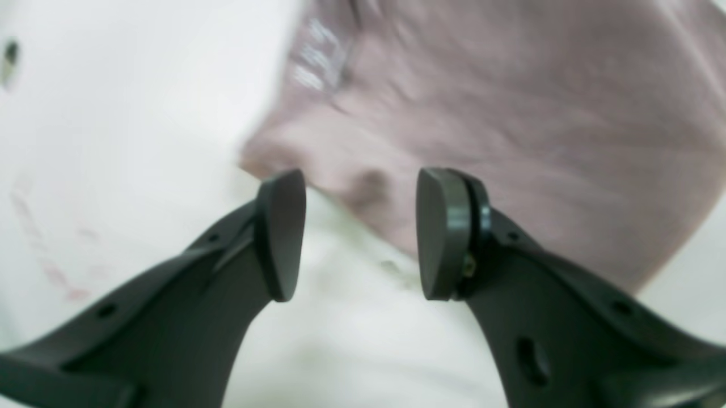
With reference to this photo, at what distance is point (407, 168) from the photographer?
19.9cm

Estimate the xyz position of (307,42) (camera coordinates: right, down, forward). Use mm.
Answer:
(-43, -116, 215)

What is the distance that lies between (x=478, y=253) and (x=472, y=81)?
133mm

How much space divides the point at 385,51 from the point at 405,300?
0.544ft

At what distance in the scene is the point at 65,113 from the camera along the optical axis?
32.9 cm

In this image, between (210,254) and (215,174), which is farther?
(215,174)

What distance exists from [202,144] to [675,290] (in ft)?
1.101

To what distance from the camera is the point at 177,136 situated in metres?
0.274

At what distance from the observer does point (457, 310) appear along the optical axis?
0.199 meters

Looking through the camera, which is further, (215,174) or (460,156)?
(215,174)

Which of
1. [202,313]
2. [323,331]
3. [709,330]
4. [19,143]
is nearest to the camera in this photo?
[202,313]

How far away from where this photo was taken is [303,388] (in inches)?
10.04

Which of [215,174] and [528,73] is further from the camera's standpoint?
[215,174]

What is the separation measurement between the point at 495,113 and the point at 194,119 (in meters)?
0.241

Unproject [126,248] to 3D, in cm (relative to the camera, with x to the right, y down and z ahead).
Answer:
(-24.1, 4.1, 30.4)

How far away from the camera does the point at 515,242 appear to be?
0.079 metres

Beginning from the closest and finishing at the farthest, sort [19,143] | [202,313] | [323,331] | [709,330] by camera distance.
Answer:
1. [202,313]
2. [709,330]
3. [323,331]
4. [19,143]

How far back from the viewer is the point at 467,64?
0.592 ft

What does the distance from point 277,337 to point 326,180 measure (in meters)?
0.143

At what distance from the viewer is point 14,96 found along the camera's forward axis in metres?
0.365

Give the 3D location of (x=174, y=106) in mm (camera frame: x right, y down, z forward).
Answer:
(-173, -89, 272)

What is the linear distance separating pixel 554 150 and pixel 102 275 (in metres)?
0.419

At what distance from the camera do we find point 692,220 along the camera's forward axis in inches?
5.97
